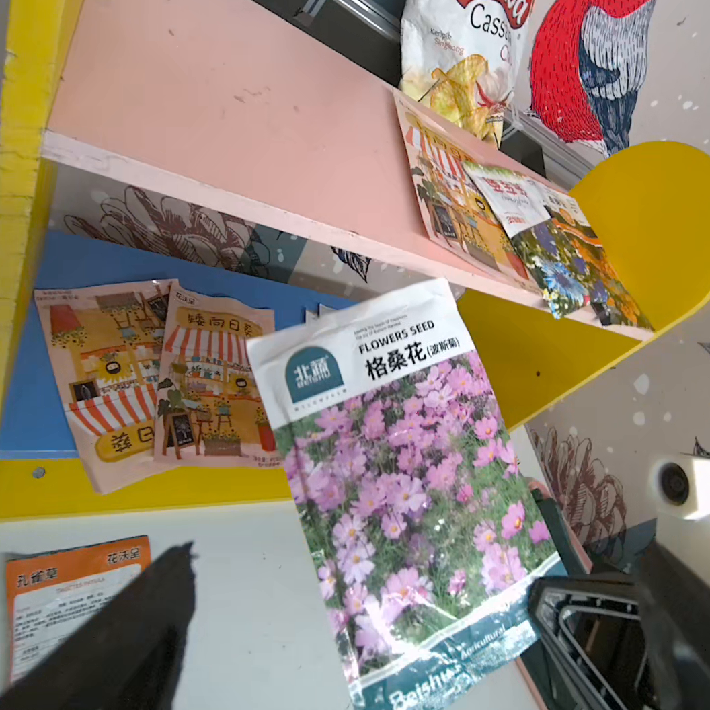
### The seed bag at pixel column 431, row 546 is how far from the camera, in inches?
around 7.9 in

### Is the robot's tool lined up with the seed bag at pixel column 431, row 546, allowing 1 in of error? Reply YES or NO.
NO

